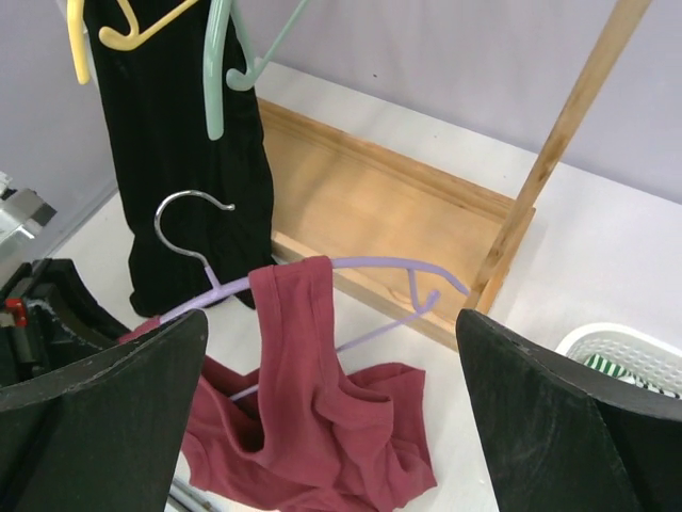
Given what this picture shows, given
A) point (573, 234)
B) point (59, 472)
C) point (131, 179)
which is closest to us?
point (59, 472)

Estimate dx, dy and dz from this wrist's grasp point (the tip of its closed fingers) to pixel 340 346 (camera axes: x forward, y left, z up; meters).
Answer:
(0.422, -0.003, -0.098)

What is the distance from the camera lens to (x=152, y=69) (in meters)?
0.463

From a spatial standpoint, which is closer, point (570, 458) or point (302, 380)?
point (570, 458)

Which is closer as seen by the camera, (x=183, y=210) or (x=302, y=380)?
(x=302, y=380)

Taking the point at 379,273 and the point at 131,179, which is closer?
the point at 131,179

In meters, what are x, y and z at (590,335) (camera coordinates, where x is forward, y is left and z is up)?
(0.482, -0.291, -0.088)

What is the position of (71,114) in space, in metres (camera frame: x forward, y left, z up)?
(0.677, 0.441, 0.237)

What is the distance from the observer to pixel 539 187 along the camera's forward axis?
0.390 meters

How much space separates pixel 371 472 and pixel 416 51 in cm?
64.8

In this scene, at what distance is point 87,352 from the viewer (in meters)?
0.284

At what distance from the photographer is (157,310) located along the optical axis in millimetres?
598

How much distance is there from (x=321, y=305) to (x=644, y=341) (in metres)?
0.388

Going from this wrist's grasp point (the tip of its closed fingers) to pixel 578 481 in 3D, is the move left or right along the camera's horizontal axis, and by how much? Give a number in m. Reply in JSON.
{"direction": "right", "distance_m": 0.047}

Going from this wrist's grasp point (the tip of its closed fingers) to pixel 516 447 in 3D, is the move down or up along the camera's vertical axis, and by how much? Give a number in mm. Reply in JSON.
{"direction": "down", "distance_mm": 26}

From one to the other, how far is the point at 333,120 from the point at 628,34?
581 millimetres

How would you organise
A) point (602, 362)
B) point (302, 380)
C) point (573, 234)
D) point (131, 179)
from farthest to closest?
point (573, 234) > point (131, 179) > point (602, 362) > point (302, 380)

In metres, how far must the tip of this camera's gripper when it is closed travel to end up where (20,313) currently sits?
0.222

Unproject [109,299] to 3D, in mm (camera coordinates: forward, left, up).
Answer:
(627, 350, -60)

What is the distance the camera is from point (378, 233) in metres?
0.656

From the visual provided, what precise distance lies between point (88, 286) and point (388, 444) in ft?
1.660

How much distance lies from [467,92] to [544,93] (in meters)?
0.125

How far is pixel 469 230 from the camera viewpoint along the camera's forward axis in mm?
649

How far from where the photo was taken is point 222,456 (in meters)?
0.420

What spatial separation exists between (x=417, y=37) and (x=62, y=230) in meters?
0.680

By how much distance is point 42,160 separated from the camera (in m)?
0.667

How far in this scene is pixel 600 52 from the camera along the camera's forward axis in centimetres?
27.8
